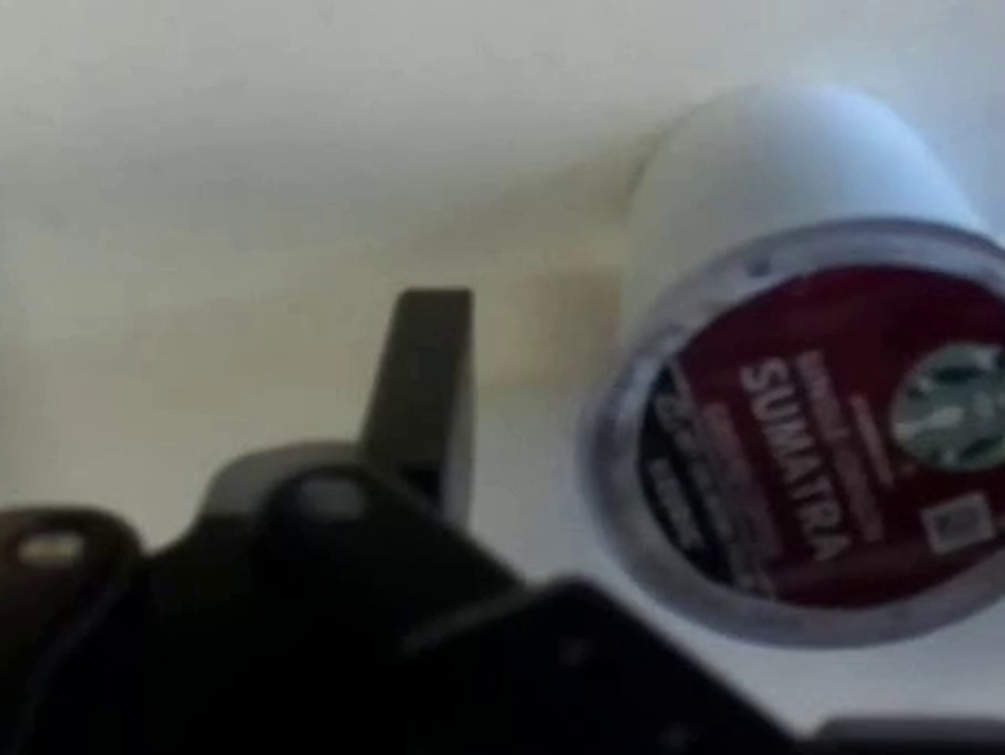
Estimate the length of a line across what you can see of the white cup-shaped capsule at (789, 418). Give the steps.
True size ≈ 4.8 cm
Edge pixels: (630, 574), (981, 233)
Size in the image = √((981 - 630)² + (574 - 233)²) = 489 px
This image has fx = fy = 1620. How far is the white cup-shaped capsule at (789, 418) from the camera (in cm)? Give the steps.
Depth = focal length × true size / size in the image = 1620 × 4.8 / 489 = 15.9 cm
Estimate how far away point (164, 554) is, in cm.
11.9
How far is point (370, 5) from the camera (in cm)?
18.2
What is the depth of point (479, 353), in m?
0.204
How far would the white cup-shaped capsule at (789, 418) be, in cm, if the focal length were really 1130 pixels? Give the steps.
Depth = focal length × true size / size in the image = 1130 × 4.8 / 489 = 11.1 cm
